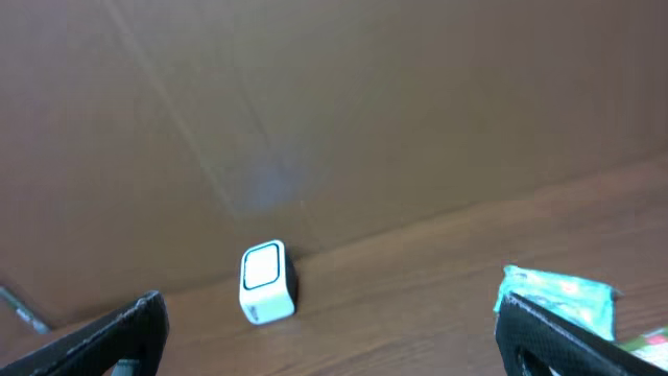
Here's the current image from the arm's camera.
How far to go forward till I'm level with the green packet at [648, 346]? Reply in plain English. For the fingertips to be even with the green packet at [648, 346], the arm must advance 17.8 centimetres.
How far must I translate sideways so my jaws align with the teal packet at [574, 297]? Reply in plain English. Compared with the fingertips, the teal packet at [574, 297] sits off to the side by 28.3 centimetres right.
Sideways move to line up with the green packet at [648, 346], please. Reply in plain English. Measured left/right from the fingertips, the green packet at [648, 346] sits 32.5 centimetres right.
I'd like the distance from the camera to the teal packet at [574, 297]. Reply in plain English. The z-distance from the camera to the teal packet at [574, 297] is 39.1 centimetres.
